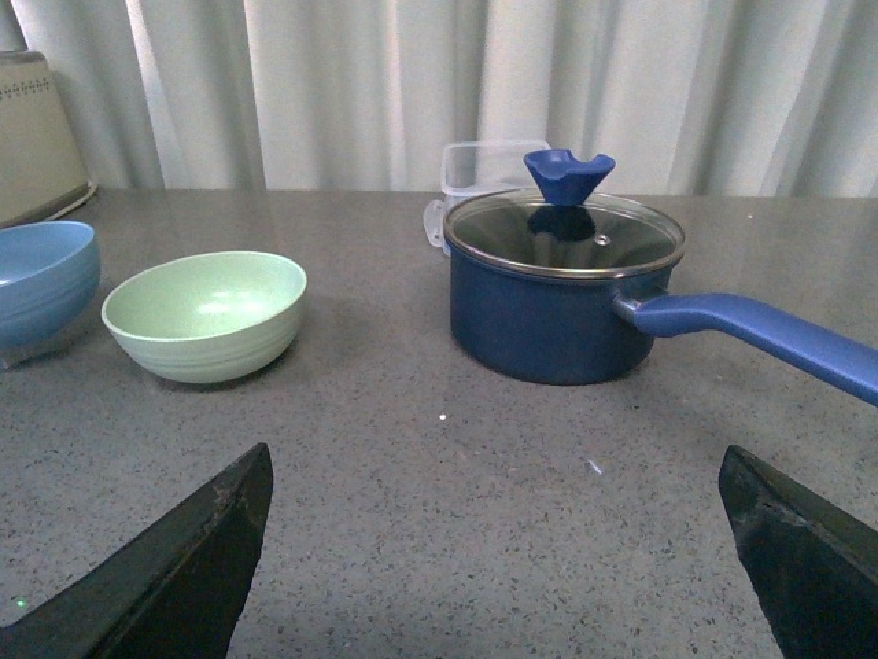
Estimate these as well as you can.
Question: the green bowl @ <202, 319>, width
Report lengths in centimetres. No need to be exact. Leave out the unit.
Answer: 13

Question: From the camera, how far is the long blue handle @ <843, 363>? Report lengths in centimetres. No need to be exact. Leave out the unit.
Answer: 24

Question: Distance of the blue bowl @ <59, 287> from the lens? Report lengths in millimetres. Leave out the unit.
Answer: 369

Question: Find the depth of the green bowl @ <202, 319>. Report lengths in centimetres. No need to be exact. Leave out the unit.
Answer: 43

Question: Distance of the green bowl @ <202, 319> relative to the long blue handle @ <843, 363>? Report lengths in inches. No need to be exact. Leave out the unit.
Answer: 16

